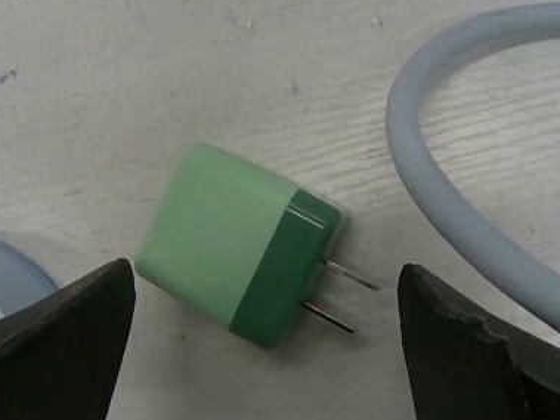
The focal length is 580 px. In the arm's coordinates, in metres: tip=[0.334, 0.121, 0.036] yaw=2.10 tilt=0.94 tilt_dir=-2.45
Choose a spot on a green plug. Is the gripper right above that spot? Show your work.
Green plug: pixel (240, 241)
Going straight down, the gripper lands at: (264, 278)
Gap right in the image ~ -0.005 m
Gap up in the image ~ 0.010 m
Image right, in the arm's axes = (cos(yaw), sin(yaw)) = (cos(2.10), sin(2.10)) = (-0.505, 0.863)
Image up, in the arm's axes = (-sin(yaw), cos(yaw)) = (-0.863, -0.505)
Move = gap right * image right + gap up * image up = -0.005 * (-0.505, 0.863) + 0.010 * (-0.863, -0.505) = (-0.006, -0.009) m
Goal = tip + move = (0.334, 0.121) + (-0.006, -0.009) = (0.328, 0.112) m
Length of the move = sqrt((-0.006)**2 + (-0.009)**2) = 0.011 m
Lined up (within 0.02 m)? 0.011 < 0.02, so yes
